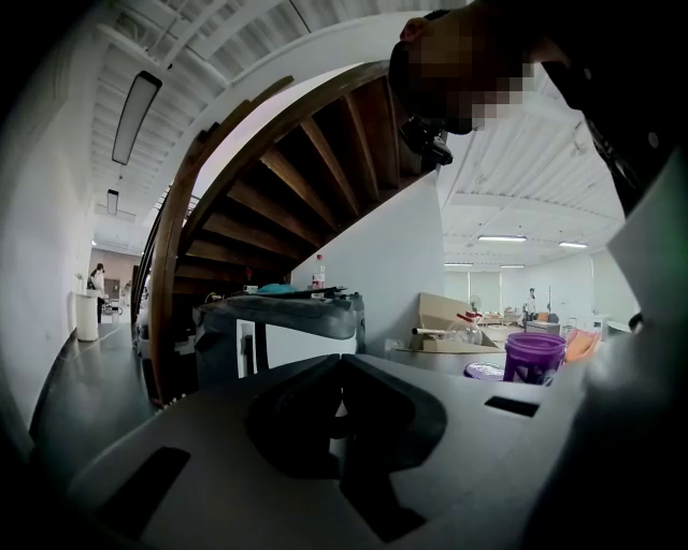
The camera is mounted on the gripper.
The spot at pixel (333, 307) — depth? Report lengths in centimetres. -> 56.3 cm
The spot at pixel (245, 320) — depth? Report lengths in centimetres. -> 45.8 cm
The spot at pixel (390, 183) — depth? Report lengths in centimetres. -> 149.3 cm
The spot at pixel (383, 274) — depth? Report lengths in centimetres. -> 164.5 cm
